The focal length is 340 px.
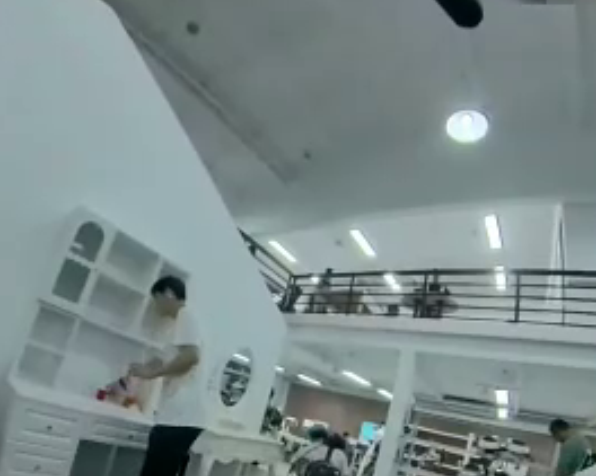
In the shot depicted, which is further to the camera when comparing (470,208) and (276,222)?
(276,222)

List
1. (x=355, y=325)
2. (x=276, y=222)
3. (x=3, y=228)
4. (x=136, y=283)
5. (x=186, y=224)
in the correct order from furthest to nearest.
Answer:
(x=276, y=222), (x=355, y=325), (x=186, y=224), (x=136, y=283), (x=3, y=228)

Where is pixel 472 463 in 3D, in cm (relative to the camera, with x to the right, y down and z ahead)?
(234.9, 266.1, 354.6)

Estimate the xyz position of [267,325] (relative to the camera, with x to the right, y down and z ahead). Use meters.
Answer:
(-0.311, 0.927, 3.526)

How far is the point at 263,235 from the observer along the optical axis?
7.520 metres

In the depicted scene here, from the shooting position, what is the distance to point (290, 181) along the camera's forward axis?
7614 millimetres

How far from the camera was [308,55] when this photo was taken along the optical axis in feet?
16.936

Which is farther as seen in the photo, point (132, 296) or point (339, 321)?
point (339, 321)

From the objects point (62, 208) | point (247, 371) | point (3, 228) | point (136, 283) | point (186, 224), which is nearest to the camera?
point (3, 228)

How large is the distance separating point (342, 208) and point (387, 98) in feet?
7.586

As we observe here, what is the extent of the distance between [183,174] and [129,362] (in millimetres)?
1601

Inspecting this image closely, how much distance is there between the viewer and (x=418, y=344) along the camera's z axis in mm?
4586

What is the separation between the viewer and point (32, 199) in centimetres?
175.8

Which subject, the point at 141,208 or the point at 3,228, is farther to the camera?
the point at 141,208

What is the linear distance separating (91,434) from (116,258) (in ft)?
3.806

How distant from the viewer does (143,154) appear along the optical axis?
8.192ft

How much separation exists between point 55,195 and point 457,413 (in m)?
6.139

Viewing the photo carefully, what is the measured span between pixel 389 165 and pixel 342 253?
236.2 cm

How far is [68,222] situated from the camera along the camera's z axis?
5.951 feet

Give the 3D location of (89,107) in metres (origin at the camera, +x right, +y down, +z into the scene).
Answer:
(-1.415, -1.008, 2.161)

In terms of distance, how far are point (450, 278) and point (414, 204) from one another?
4.847 ft

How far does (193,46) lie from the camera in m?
5.248

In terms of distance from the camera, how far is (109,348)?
76.86 inches
